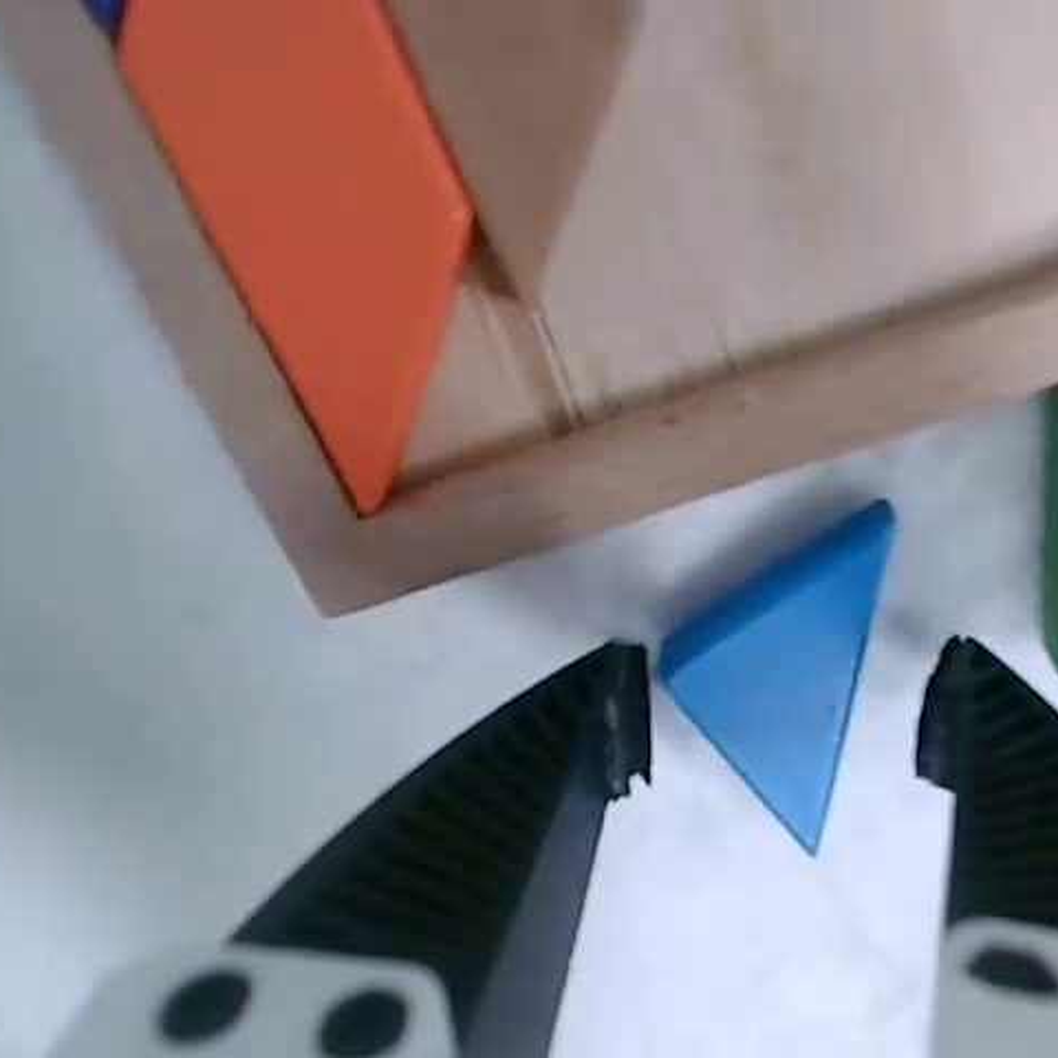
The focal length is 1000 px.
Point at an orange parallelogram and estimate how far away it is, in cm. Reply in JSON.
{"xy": [303, 221], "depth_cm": 10.1}
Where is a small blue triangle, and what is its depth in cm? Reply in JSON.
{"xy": [796, 627], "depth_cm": 12.1}
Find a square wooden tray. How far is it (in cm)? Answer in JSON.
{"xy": [854, 408], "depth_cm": 11.3}
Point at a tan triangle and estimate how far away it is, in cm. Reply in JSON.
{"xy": [532, 109], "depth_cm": 9.8}
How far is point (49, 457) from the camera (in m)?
0.120
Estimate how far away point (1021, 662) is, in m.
0.131
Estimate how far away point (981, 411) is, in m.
0.117
